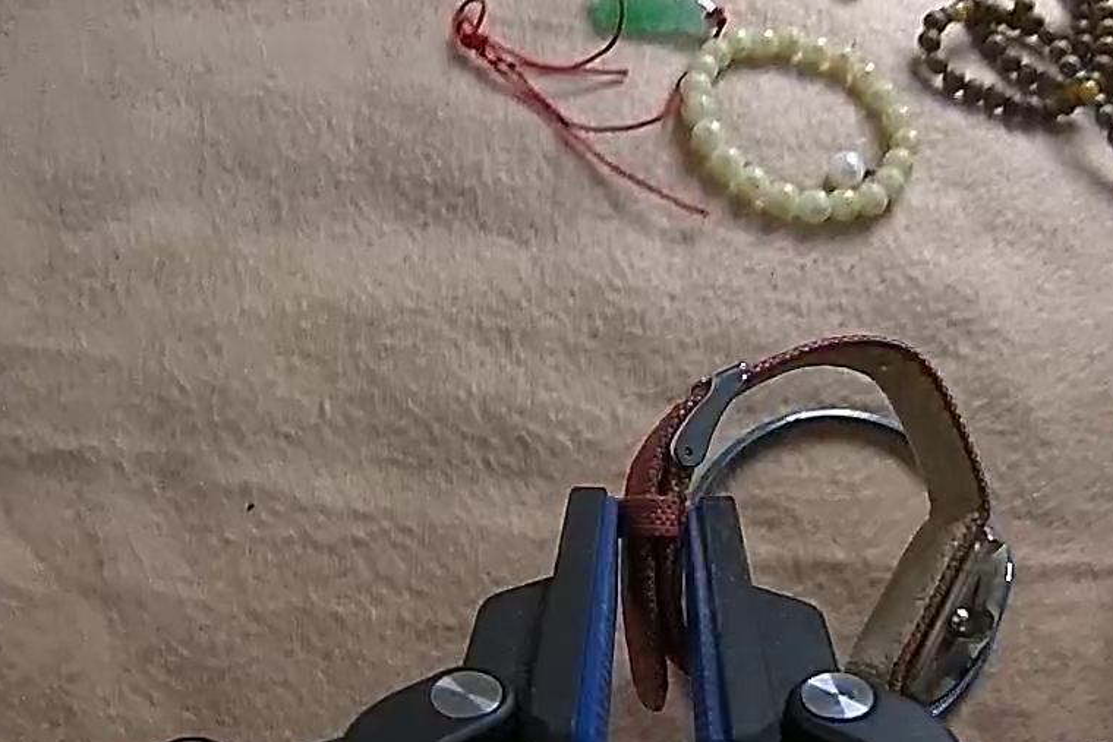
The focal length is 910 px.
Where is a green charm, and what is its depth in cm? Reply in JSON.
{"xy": [669, 12], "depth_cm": 22.8}
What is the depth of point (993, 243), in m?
0.21
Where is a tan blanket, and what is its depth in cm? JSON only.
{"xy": [51, 335], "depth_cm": 15.5}
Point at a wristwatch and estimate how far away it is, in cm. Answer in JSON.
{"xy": [937, 612], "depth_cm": 12.4}
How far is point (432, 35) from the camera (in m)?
0.21
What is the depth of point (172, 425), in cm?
15.4
